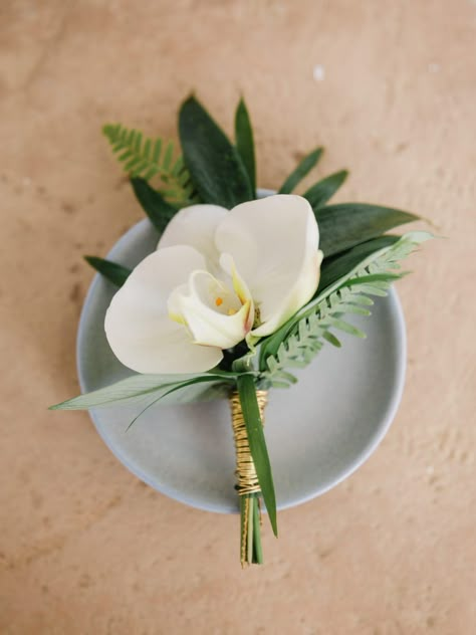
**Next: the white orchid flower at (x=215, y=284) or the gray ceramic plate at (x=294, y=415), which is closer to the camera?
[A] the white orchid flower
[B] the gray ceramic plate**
A

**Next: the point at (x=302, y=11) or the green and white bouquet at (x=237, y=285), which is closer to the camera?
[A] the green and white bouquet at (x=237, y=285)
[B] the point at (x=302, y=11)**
A

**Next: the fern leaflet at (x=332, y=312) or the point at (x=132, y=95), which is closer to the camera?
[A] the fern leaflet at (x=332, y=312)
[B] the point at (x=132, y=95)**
A

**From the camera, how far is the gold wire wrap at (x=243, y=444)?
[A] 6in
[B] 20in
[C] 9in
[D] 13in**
D

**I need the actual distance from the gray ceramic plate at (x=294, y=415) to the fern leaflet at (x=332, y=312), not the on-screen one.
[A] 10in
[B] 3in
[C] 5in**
B

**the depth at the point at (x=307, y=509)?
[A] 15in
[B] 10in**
A

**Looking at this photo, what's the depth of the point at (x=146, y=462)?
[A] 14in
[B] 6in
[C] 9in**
A

